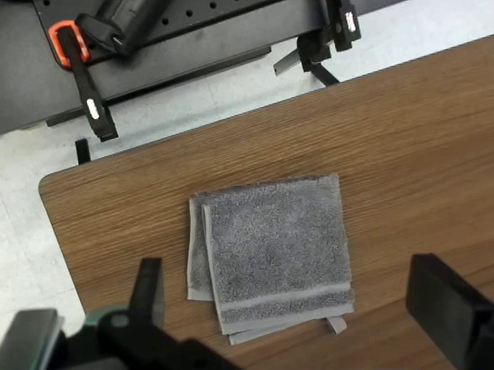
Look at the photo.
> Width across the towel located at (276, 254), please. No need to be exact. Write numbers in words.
Twenty centimetres.
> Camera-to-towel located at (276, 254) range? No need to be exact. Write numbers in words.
Fifty-six centimetres.
